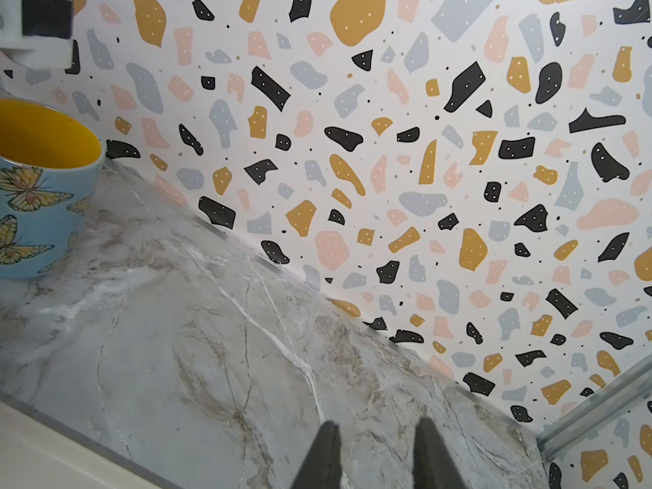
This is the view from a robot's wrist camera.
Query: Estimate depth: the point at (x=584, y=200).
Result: approx. 0.435 m
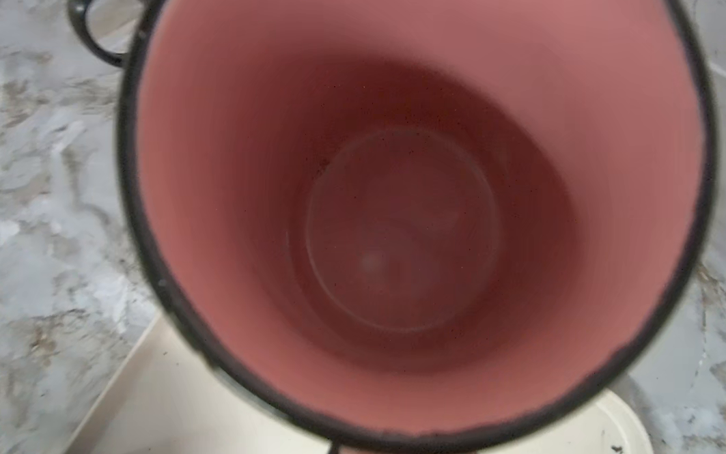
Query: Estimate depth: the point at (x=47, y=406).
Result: approx. 0.318 m
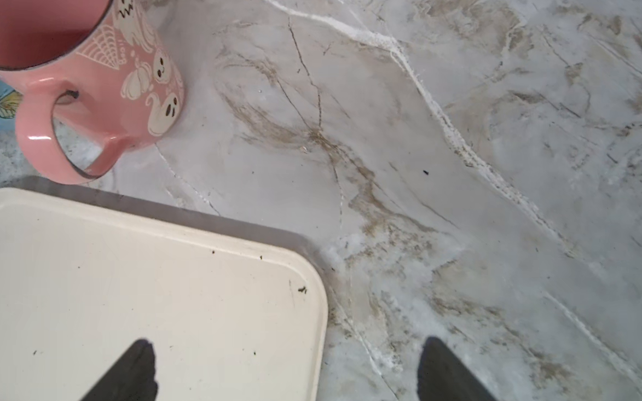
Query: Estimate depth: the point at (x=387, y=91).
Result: approx. 0.292 m
